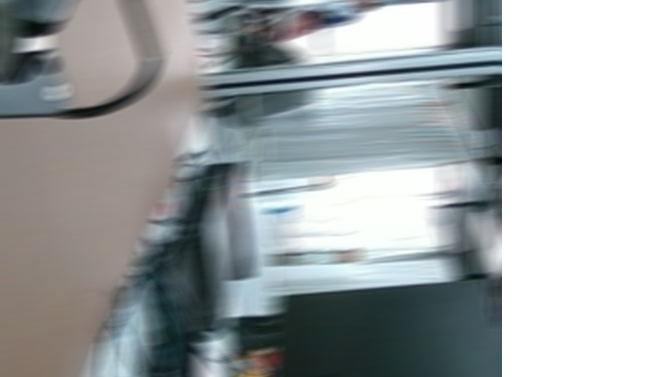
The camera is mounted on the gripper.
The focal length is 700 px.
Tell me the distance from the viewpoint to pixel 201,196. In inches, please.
The range from the camera to pixel 201,196 is 42.5 inches.

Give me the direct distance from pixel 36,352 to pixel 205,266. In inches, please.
The 3D distance between pixel 36,352 and pixel 205,266 comes to 20.3 inches.

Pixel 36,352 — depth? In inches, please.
The estimated depth of pixel 36,352 from the camera is 21.3 inches.

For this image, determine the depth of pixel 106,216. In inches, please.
Pixel 106,216 sits 28.2 inches from the camera.

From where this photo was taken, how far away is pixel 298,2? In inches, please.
The camera's distance to pixel 298,2 comes out to 6.5 inches.

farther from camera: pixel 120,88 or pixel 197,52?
In this photo, of pixel 120,88 and pixel 197,52, the more distant one is pixel 197,52.

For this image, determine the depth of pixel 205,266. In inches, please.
The distance between the lens and pixel 205,266 is 41.3 inches.

